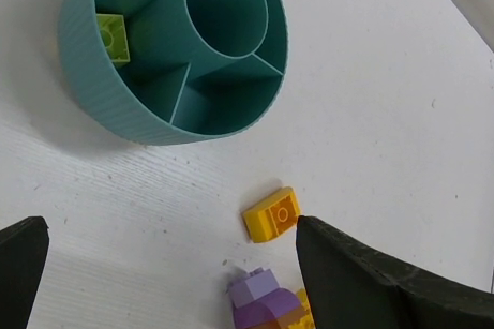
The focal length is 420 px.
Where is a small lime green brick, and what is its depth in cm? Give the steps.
Position in the image: (111, 24)
Edges: (110, 14), (117, 66)
Size in the image = √((117 - 110)² + (66 - 14)²) = 52 px
Actual size ≈ 3.3 cm
Depth = focal length · actual size / size in the image = 420 · 3.3 / 52 = 26.7 cm
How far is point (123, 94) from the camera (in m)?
0.238
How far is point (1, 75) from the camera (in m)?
0.284
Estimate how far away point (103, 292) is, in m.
0.321
